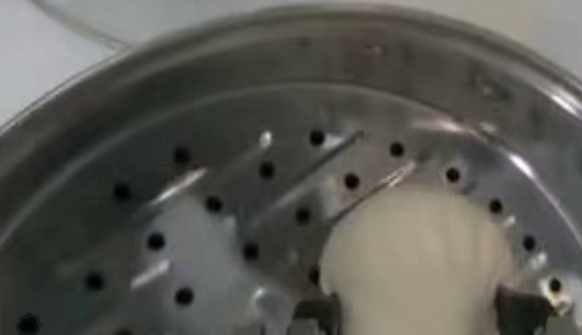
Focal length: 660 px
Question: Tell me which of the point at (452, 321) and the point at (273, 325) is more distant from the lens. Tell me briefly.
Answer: The point at (273, 325) is further.

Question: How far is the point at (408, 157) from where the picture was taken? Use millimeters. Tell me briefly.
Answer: 278 millimeters from the camera.

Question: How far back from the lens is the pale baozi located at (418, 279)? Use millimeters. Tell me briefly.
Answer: The pale baozi located at (418, 279) sits about 228 millimeters away.

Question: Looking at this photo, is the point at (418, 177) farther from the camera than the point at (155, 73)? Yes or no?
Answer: yes

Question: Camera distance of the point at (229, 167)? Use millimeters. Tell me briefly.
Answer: 268 millimeters, roughly.

